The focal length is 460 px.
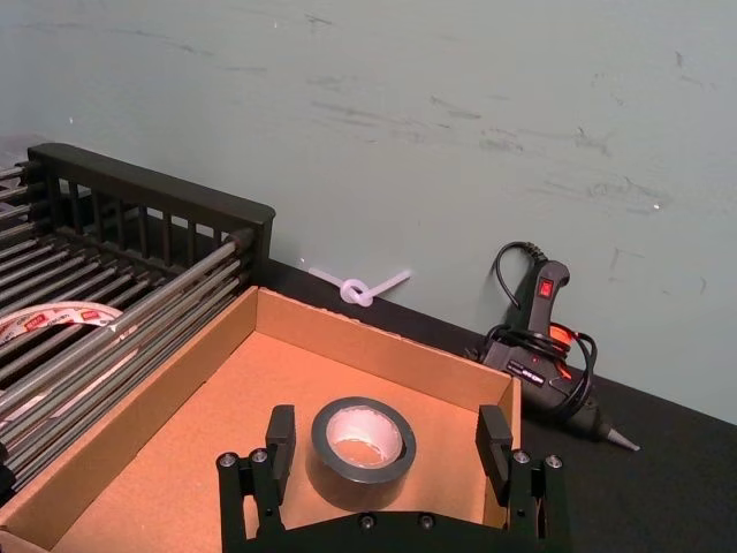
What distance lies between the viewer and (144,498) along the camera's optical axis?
0.227 metres

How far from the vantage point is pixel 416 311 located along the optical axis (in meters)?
0.426

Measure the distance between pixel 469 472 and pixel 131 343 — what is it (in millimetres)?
207

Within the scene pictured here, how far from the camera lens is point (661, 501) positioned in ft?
0.935

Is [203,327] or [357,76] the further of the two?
[357,76]

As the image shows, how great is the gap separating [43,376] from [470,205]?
0.979 feet

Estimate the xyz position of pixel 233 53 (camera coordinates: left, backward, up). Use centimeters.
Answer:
(11.7, -38.2, 19.5)

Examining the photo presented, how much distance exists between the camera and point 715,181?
0.980 ft

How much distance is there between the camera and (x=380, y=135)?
367 mm

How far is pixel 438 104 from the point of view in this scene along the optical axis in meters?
0.341

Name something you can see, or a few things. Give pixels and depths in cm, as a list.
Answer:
- silver tape (363, 453): 27.5 cm

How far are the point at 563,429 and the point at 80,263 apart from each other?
0.404m

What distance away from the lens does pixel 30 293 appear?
0.335 metres

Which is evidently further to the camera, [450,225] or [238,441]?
[450,225]

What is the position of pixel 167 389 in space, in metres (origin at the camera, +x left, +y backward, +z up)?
(0.116, -0.258, -0.061)

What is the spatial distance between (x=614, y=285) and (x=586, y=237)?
4.5cm

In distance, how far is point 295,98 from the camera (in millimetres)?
379

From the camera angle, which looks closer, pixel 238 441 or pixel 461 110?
pixel 238 441
